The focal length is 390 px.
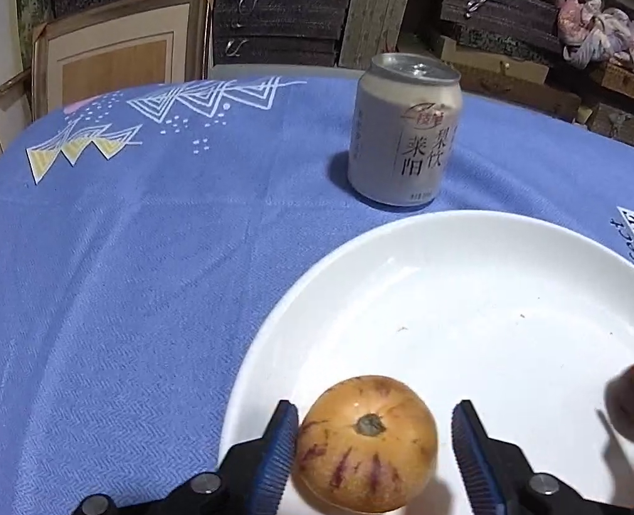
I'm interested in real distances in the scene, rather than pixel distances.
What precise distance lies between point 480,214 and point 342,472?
0.485ft

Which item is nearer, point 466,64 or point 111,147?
point 111,147

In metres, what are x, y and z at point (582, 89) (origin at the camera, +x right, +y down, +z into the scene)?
(0.836, -0.603, 0.971)

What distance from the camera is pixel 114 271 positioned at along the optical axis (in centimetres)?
20.0

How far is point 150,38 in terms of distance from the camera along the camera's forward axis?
0.92 meters

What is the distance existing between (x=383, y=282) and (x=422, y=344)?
0.107 feet

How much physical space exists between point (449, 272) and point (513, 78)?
1137 mm

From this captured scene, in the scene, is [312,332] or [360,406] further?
[312,332]

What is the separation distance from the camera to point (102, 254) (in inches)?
8.21

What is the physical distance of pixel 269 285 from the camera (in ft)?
0.64

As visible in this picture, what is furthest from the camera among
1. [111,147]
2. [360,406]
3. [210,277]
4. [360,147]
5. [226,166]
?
[111,147]

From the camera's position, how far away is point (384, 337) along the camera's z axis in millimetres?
161

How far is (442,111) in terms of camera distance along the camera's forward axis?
0.20m

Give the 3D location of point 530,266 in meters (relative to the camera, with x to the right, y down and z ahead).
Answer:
(0.115, 0.002, 0.186)

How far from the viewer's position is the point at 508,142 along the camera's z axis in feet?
1.07

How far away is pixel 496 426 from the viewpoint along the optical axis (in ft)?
0.45

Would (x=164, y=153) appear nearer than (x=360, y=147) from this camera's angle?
No

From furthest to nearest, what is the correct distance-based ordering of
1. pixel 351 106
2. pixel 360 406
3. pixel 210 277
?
pixel 351 106
pixel 210 277
pixel 360 406

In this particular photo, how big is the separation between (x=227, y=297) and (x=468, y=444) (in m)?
0.14

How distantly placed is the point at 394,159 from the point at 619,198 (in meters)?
0.26

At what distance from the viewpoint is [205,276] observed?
0.649 feet

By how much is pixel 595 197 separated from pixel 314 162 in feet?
0.82

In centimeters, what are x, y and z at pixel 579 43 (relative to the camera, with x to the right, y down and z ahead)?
(71.7, -67.1, 81.0)
